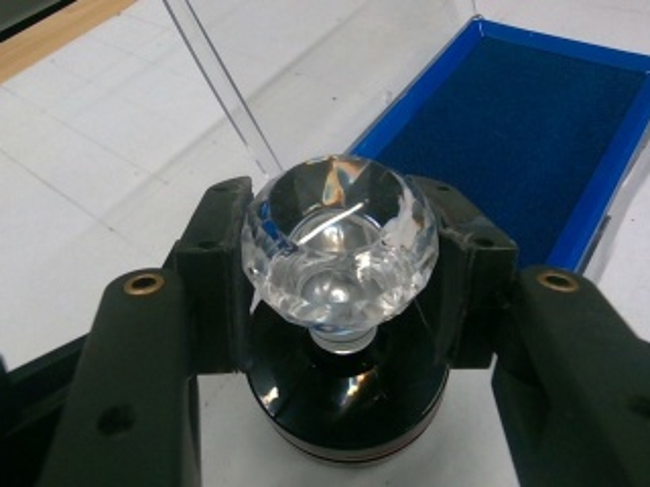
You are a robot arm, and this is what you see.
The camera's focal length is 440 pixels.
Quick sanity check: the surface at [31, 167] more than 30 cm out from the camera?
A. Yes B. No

B

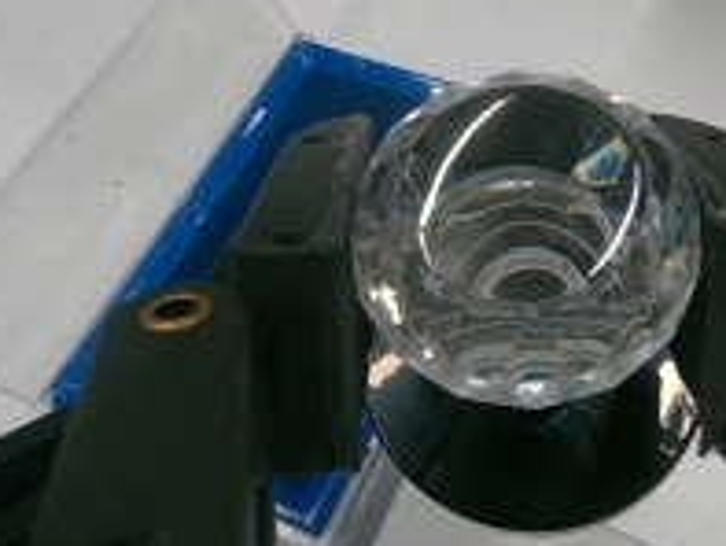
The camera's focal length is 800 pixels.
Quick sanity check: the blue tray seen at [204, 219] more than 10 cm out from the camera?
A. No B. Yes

B

